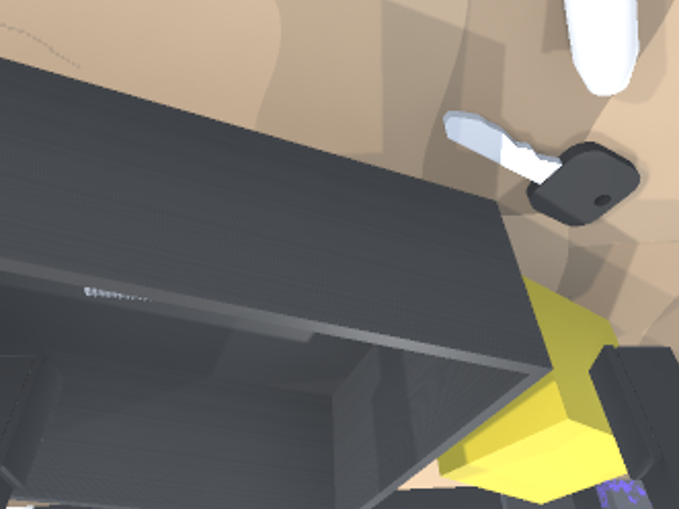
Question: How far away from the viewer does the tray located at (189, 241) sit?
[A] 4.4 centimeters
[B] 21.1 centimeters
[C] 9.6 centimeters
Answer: C

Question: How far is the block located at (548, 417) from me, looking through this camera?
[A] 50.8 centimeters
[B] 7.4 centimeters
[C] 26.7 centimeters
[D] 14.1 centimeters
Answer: D

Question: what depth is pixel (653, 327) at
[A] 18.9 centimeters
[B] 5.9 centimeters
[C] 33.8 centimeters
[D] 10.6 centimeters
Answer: A

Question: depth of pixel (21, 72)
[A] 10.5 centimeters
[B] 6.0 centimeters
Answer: A

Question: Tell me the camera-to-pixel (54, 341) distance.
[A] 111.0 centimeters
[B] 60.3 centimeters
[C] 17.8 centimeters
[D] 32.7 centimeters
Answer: C

